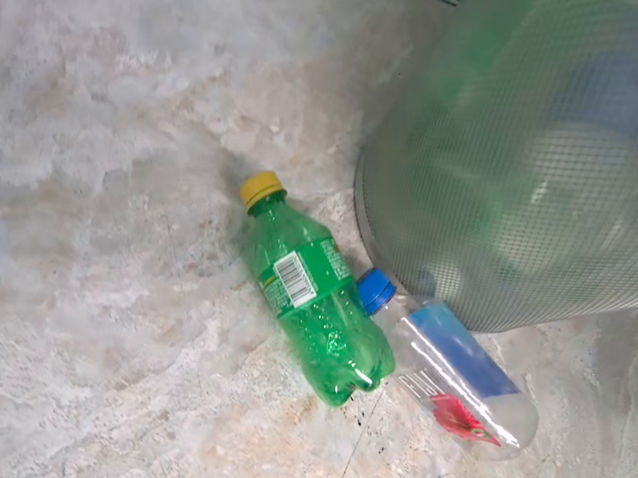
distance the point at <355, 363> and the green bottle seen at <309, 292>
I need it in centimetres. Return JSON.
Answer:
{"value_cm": 5}
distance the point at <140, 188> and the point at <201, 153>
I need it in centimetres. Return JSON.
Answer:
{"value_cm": 6}
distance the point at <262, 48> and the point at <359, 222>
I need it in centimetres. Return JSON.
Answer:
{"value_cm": 17}
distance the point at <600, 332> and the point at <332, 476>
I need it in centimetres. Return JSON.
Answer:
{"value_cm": 31}
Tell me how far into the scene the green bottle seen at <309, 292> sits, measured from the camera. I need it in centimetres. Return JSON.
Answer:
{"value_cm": 27}
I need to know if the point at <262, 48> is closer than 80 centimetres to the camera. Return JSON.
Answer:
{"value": true}
